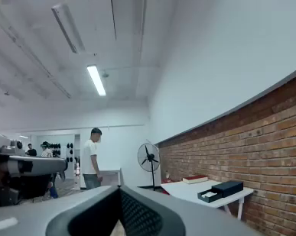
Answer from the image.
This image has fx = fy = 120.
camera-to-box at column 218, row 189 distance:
78 cm
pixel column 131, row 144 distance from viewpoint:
361 cm
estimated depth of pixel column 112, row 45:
167 cm
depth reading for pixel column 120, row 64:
270 cm
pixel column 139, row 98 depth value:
414 cm
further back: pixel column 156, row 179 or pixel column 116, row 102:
pixel column 116, row 102
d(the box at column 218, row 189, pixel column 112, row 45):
223 cm
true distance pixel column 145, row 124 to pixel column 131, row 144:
84 cm
